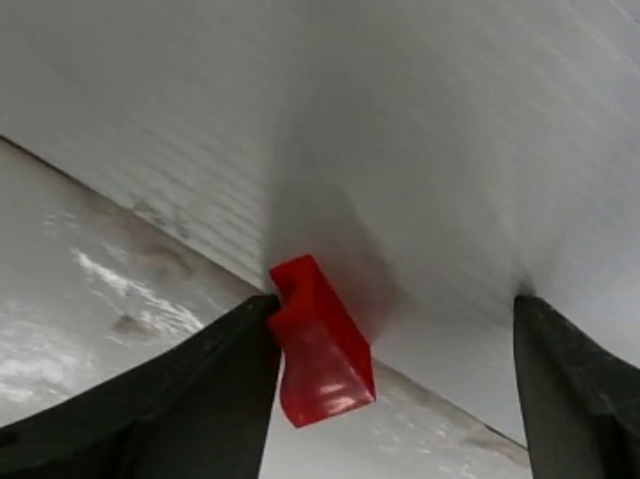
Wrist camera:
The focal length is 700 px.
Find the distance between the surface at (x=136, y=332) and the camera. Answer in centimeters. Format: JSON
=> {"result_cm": 16.4}
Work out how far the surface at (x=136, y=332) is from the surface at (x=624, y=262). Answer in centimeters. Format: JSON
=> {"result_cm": 10.7}
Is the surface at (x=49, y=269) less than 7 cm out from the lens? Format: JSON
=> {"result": false}
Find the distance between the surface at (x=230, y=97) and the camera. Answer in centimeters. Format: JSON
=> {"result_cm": 12.0}
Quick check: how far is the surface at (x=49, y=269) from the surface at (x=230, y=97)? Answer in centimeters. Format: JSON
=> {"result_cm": 6.3}
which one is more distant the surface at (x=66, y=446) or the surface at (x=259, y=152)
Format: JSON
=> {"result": "surface at (x=259, y=152)"}
